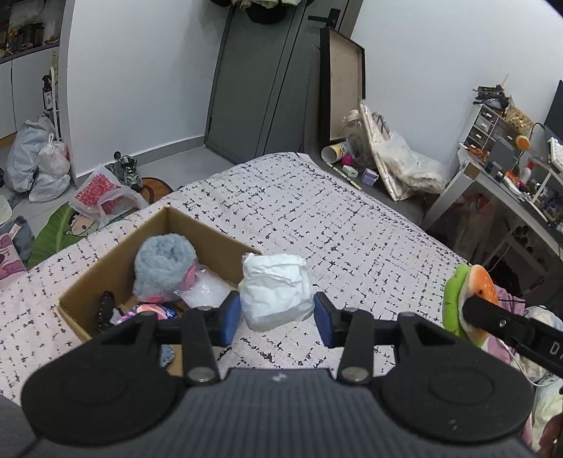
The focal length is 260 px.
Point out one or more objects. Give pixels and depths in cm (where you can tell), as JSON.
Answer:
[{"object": "cluttered desk", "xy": [510, 175]}, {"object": "framed board", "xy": [341, 84], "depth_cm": 80.6}, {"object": "cardboard box", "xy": [105, 257], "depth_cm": 25.0}, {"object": "clear plastic bag", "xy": [208, 292]}, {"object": "grey-blue plush", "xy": [163, 269], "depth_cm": 28.7}]

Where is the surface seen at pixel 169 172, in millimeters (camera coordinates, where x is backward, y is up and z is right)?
(-1377, 358, -626)

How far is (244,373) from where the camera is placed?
2.37 inches

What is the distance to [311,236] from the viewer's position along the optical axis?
503mm

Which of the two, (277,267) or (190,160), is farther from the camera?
(190,160)

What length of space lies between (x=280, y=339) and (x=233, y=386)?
29.1cm

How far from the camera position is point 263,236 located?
465 mm

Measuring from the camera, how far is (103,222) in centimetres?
91.3

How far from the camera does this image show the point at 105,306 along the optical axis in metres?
0.247

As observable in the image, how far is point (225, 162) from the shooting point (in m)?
1.595

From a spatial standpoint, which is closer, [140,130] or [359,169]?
[359,169]

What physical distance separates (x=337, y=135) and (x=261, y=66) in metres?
0.718

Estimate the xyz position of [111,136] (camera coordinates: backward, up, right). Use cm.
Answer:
(-109.0, 50.9, -86.9)

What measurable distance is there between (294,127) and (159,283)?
3.883 feet

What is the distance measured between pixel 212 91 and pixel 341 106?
1003mm

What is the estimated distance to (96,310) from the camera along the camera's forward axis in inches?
9.84

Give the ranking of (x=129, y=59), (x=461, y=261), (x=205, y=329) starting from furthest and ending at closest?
(x=129, y=59)
(x=461, y=261)
(x=205, y=329)

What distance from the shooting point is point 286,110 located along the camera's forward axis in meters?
1.250
